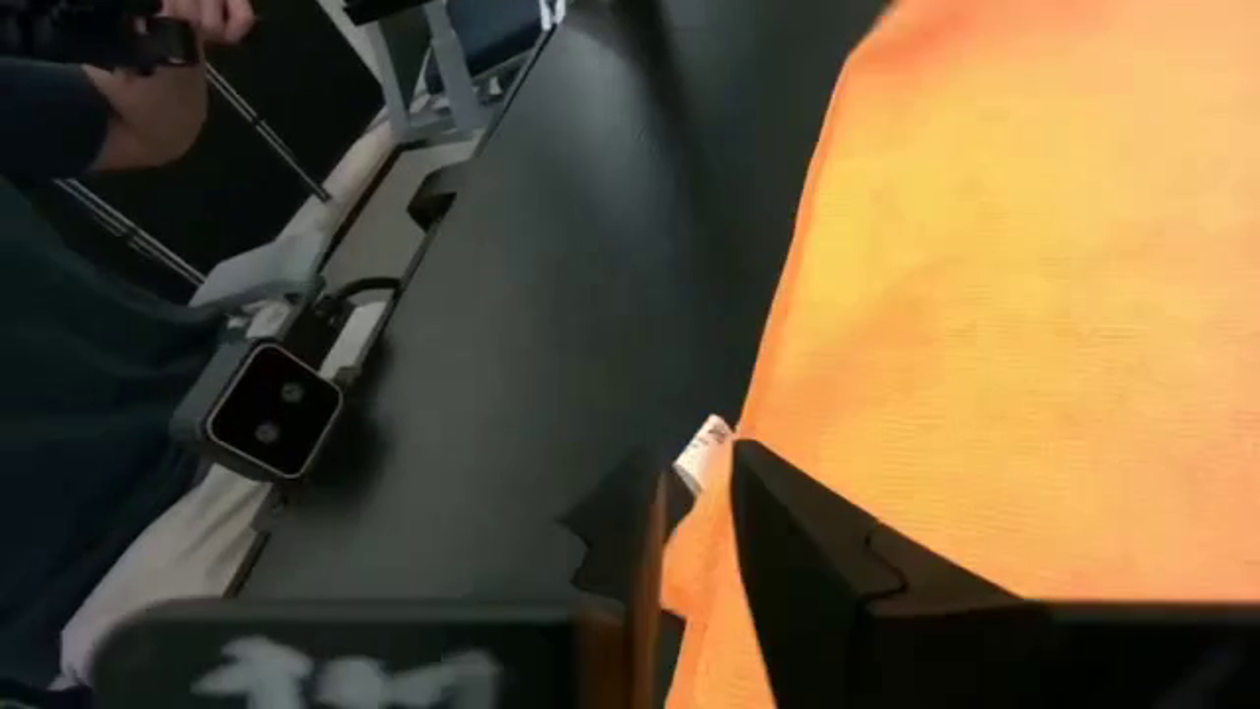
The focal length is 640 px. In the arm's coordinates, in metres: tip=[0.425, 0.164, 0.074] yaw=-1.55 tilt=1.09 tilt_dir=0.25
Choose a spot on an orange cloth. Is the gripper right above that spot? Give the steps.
Orange cloth: pixel (1008, 375)
Where the gripper would land: (790, 597)
Error right in the image ≈ 0.067 m
Error up in the image ≈ 0.050 m
Image right, in the arm's axes = (cos(yaw), sin(yaw)) = (cos(-1.55), sin(-1.55)) = (0.021, -1.000)
Image up, in the arm's axes = (-sin(yaw), cos(yaw)) = (1.000, 0.021)
Move = error right × image right + error up × image up = 0.067 × (0.021, -1.000) + 0.050 × (1.000, 0.021) = (0.051, -0.066) m
Goal = tip + move = (0.425, 0.164) + (0.051, -0.066) = (0.476, 0.098) m
Length of the move = √(0.051² + (-0.066)²) = 0.083 m
Lined up (within 0.02 m)? 0.083 ≥ 0.02, so no
